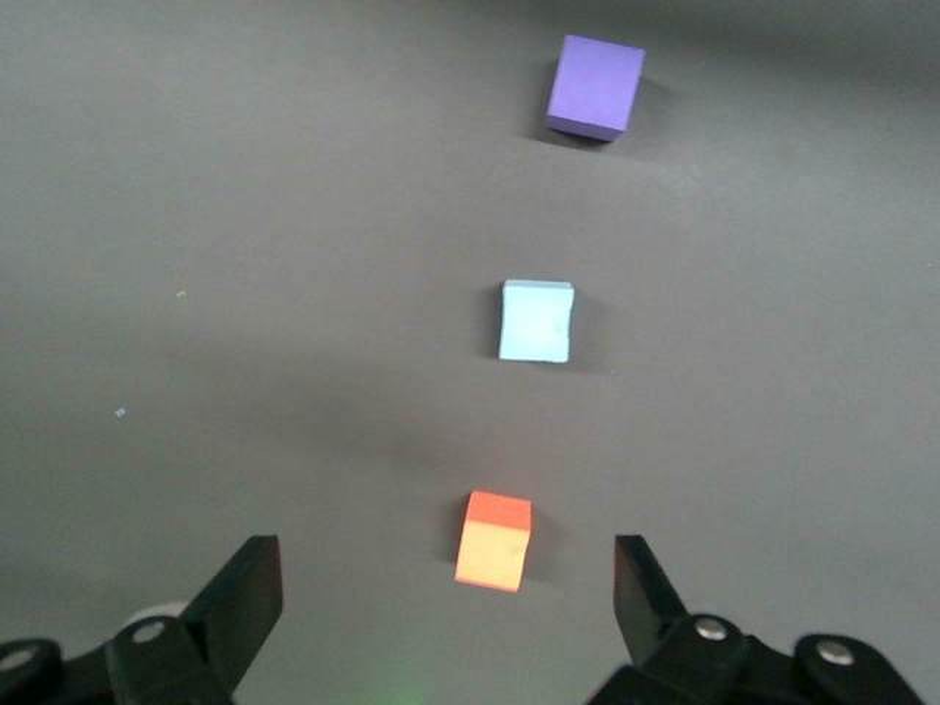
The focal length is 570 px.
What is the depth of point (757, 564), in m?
0.569
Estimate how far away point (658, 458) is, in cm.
55.6
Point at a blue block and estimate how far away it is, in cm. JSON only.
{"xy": [535, 319], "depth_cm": 49.4}
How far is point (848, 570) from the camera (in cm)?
56.2
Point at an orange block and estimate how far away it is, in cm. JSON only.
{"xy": [494, 538], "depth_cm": 52.3}
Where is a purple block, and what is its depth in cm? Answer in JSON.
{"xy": [597, 87], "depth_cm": 43.6}
